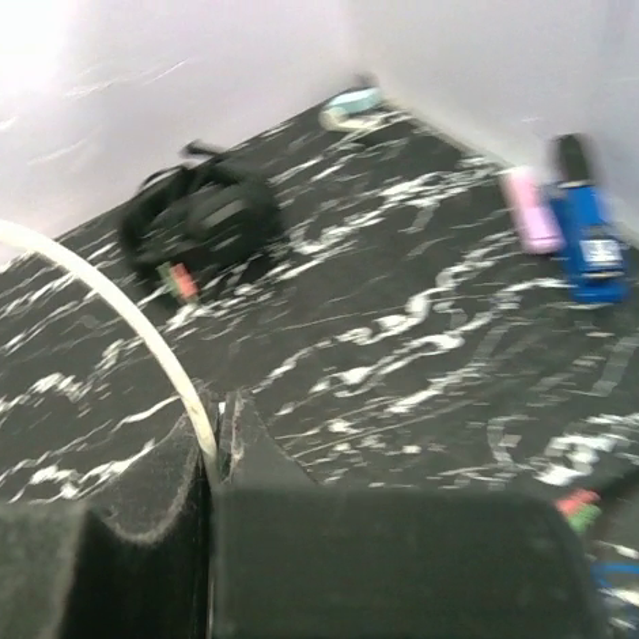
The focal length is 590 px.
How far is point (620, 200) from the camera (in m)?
0.501
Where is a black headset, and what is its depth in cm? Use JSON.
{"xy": [203, 225], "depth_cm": 56.6}
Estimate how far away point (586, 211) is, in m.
0.457
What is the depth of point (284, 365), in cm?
49.9
